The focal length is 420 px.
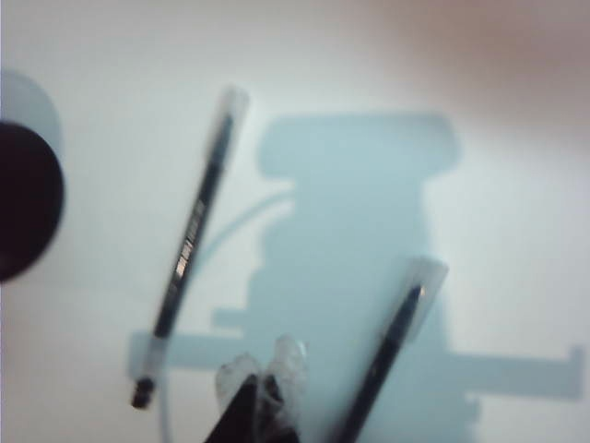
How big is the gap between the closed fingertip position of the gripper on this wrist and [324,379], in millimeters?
93

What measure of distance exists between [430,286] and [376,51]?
110 millimetres

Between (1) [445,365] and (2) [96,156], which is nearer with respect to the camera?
(1) [445,365]

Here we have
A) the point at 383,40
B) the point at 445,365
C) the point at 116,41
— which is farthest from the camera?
the point at 116,41

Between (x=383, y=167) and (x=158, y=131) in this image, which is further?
(x=158, y=131)

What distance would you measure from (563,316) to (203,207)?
0.526ft

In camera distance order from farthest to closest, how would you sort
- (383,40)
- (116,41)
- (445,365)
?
1. (116,41)
2. (383,40)
3. (445,365)

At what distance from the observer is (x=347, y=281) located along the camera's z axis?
0.184m

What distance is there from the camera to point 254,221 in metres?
0.194

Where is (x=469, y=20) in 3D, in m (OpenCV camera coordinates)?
(0.076, -0.090, 0.190)

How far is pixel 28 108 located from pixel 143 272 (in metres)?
0.111

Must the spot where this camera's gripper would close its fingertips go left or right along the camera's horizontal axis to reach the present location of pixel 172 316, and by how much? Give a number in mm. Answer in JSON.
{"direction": "left", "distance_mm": 50}

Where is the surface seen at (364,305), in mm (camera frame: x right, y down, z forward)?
(28, 37, 182)

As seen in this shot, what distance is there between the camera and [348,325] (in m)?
0.182

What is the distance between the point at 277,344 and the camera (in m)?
0.186

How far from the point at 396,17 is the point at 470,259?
4.54 inches

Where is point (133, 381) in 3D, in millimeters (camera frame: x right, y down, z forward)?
(-77, 75, 195)

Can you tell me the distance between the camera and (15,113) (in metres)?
0.223

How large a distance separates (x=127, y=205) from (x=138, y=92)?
58mm

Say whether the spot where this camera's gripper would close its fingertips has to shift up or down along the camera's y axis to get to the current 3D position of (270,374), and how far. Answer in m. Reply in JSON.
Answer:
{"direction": "down", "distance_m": 0.030}

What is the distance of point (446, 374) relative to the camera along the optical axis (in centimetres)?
17.3

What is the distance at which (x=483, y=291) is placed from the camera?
175 millimetres

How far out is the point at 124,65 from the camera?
8.51 inches

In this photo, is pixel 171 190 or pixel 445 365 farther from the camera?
pixel 171 190

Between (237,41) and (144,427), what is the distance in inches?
7.39

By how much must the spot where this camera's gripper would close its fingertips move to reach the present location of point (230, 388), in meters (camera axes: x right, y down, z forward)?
(-0.022, 0.037, 0.091)

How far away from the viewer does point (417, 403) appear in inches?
6.85
